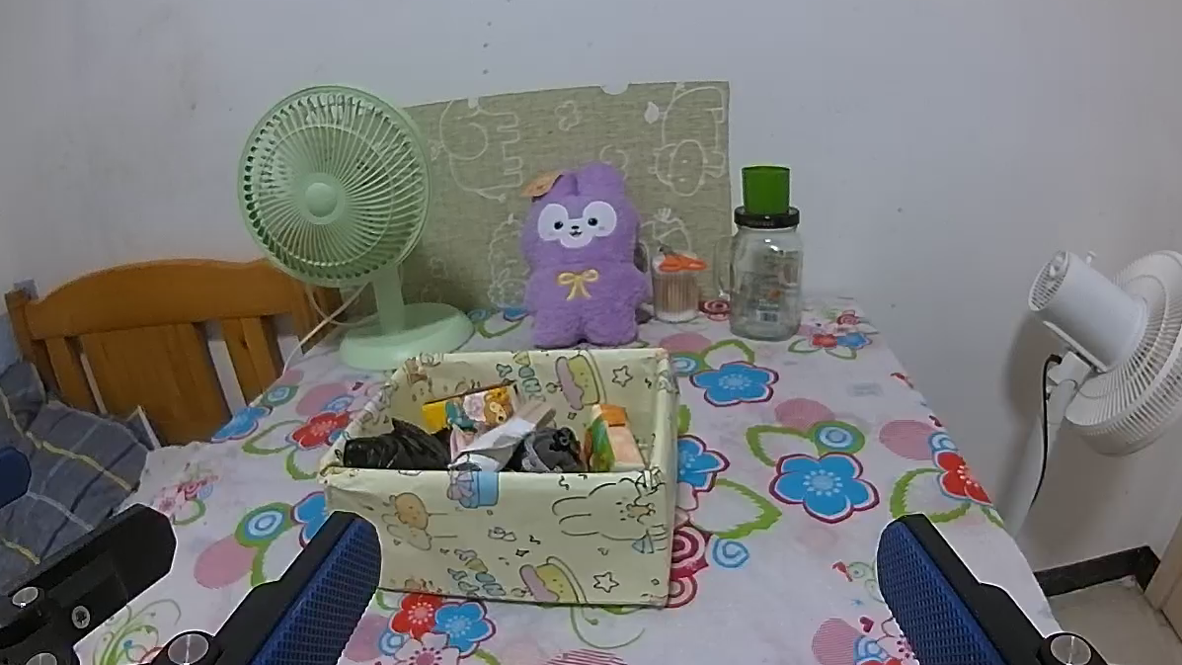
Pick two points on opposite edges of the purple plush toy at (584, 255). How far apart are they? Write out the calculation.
Physical span ≈ 12.2 cm
Edge pixels: (528, 262), (634, 250)
Span in the image = √((634 − 528)² + (262 − 250)²) = 107 px
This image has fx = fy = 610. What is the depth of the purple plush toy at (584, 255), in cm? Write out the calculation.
Depth = focal length × physical span / span in the image = 610 × 12.2 / 107 = 69.6 cm
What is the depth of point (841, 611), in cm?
31.4
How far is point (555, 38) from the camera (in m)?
0.678
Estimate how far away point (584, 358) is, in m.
0.429
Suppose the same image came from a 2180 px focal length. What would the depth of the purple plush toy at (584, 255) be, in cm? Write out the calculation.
Depth = focal length × physical span / span in the image = 2180 × 12.2 / 107 = 248.6 cm
